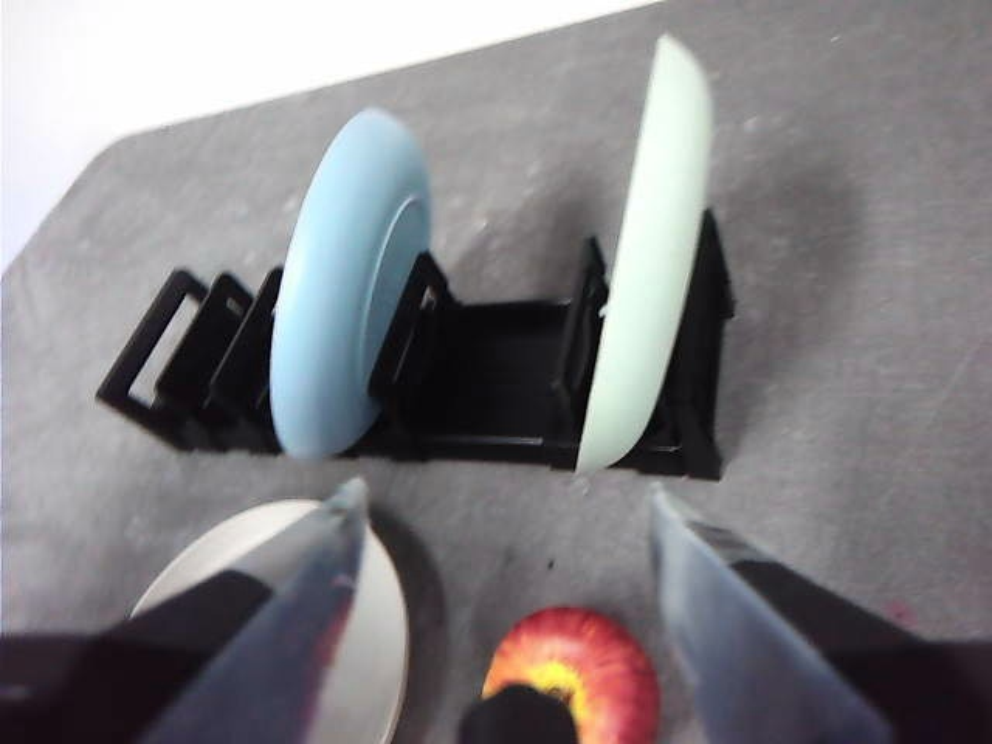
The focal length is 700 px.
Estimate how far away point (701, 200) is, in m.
0.261
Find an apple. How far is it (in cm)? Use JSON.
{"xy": [582, 665], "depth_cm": 27.8}
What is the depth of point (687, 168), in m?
0.247
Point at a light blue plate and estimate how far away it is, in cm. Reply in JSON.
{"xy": [349, 281], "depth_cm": 32.0}
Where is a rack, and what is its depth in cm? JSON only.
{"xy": [496, 374], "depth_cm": 45.7}
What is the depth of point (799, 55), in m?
0.524
